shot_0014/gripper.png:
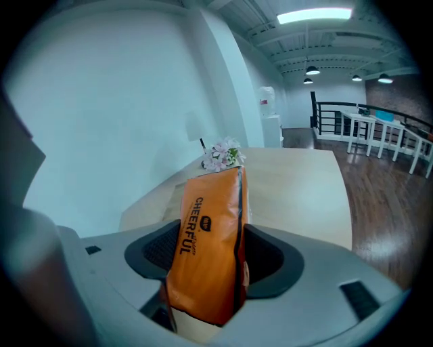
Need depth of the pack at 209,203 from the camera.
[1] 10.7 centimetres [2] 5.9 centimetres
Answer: [1]
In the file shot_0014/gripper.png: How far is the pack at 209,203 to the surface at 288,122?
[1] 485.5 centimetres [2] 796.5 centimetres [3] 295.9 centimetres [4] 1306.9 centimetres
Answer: [1]
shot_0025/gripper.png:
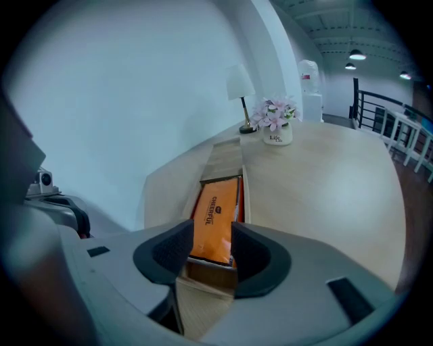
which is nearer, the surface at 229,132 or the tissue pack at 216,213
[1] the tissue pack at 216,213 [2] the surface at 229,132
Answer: [1]
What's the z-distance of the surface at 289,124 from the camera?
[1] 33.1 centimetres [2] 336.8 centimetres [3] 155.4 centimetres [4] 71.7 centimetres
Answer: [1]
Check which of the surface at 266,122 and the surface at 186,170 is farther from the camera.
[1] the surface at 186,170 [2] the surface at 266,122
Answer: [1]
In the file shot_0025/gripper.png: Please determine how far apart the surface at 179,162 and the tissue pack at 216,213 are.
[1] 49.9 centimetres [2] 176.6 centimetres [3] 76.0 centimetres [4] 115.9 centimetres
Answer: [1]
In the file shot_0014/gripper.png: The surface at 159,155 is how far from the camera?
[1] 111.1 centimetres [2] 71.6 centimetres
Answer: [2]
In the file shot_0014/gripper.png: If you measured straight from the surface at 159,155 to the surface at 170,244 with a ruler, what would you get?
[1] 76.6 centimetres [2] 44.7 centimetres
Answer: [1]
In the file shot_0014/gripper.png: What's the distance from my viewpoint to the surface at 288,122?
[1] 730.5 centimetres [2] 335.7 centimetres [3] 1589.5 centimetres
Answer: [2]
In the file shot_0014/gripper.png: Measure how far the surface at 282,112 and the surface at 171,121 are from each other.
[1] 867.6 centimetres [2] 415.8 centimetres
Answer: [2]
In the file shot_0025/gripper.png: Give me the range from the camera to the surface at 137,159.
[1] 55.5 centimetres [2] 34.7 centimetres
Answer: [1]
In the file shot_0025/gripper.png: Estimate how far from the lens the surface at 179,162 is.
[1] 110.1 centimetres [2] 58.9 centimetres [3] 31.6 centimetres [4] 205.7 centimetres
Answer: [2]
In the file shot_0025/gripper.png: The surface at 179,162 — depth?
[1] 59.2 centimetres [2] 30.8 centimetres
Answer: [1]
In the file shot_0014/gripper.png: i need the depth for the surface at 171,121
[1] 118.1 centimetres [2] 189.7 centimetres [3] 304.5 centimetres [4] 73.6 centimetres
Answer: [4]
